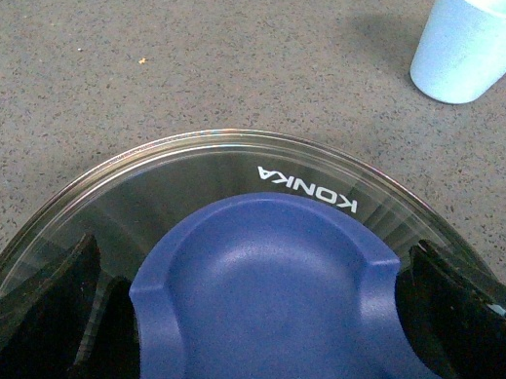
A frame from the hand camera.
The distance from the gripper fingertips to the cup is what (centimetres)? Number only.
24.1

